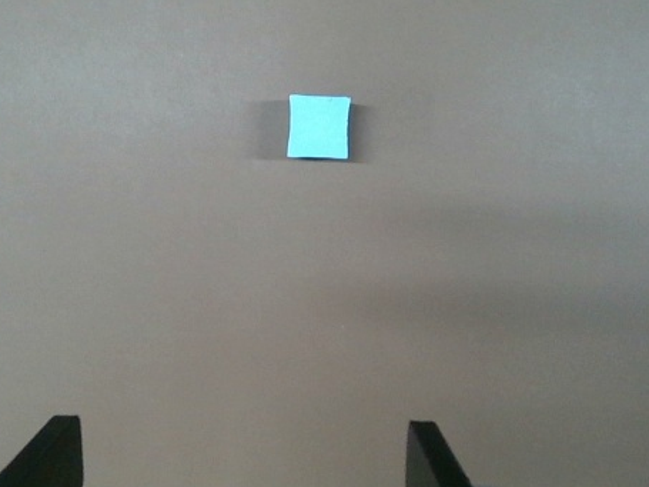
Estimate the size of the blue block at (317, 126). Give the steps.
Physical size ≈ 5.9 cm
Opposite edges: (317, 157), (319, 95)
Size in pixels = √((319 − 317)² + (157 − 95)²) = 62 px
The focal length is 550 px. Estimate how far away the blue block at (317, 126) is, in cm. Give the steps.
Depth = focal length × physical size / size in pixels = 550 × 5.9 / 62 = 52.3 cm
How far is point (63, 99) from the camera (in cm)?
60.5
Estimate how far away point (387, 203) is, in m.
0.609
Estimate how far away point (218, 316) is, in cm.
63.9
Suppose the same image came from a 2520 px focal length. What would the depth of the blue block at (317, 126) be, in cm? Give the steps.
Depth = focal length × physical size / size in pixels = 2520 × 5.9 / 62 = 239.8 cm
